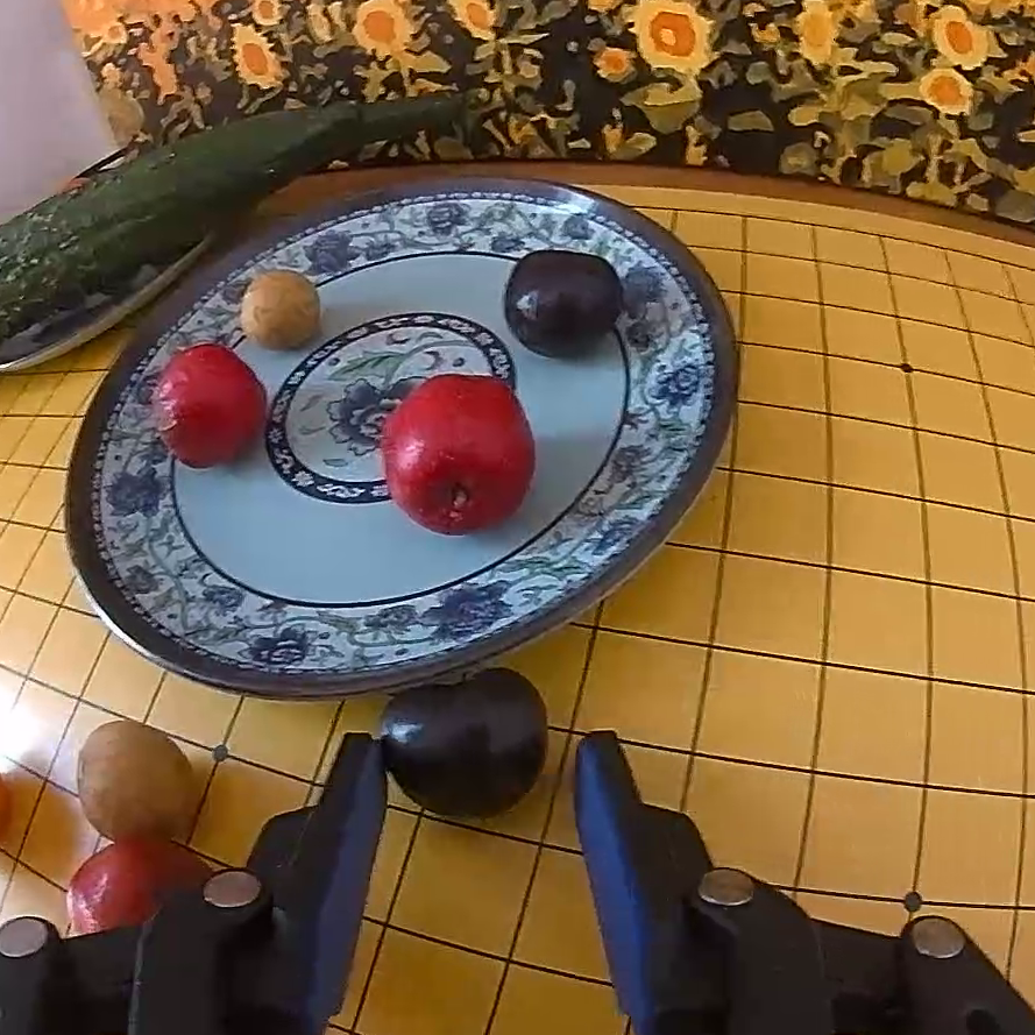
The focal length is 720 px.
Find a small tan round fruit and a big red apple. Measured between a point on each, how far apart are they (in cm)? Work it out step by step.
Small tan round fruit: pixel (279, 309), depth ≈ 18.3 cm
Big red apple: pixel (460, 452), depth ≈ 13.4 cm
Difference across the image ≈ 7.3 cm
Depth difference = 18.3 - 13.4 = 4.9 cm
Total distance = sqrt(difference across the image^2 + depth difference^2) = sqrt(7.3^2 + 4.9^2) = 8.8 cm
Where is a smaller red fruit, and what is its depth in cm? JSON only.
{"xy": [210, 405], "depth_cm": 16.0}
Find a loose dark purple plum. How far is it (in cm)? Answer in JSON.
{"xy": [466, 743], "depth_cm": 11.3}
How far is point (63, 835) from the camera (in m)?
0.14
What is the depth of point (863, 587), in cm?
13.7
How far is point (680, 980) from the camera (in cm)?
6.5
